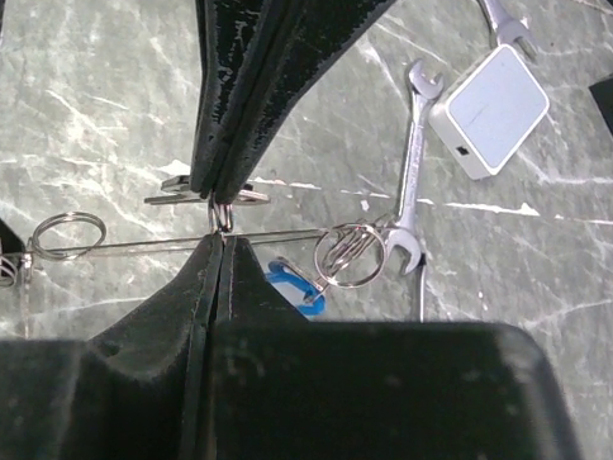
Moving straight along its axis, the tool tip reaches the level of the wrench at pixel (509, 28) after 33.9 centimeters.
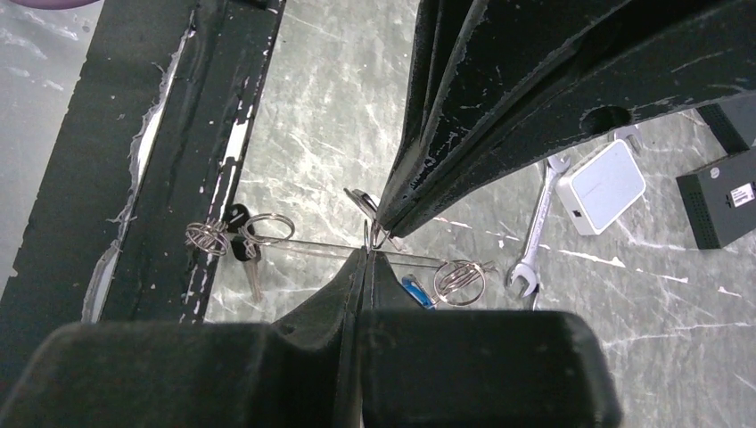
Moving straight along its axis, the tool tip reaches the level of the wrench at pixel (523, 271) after 12.5 centimeters.
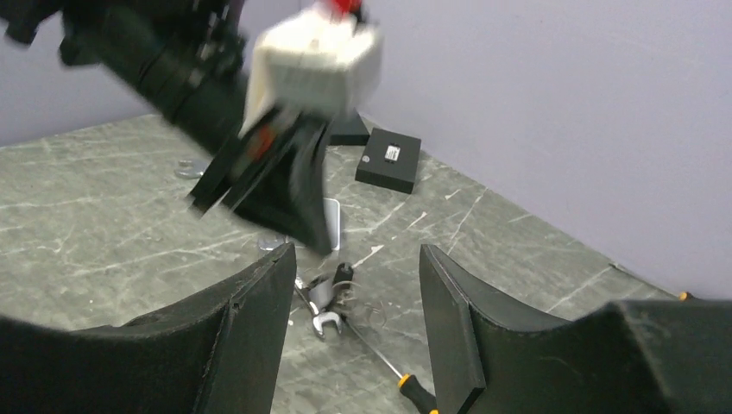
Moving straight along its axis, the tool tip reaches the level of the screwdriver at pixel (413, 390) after 1.5 centimeters.
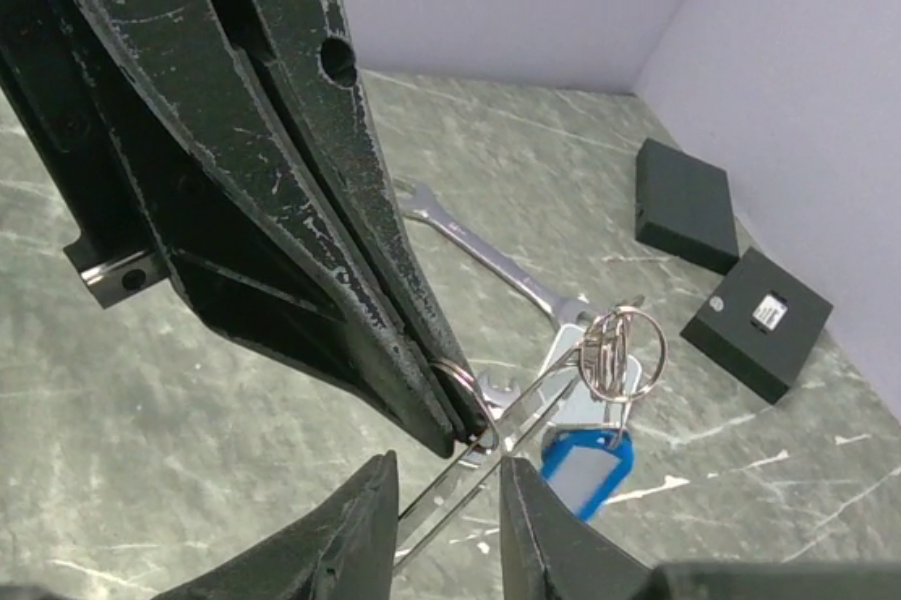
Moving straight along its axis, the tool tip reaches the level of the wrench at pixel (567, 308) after 34.1 centimeters.
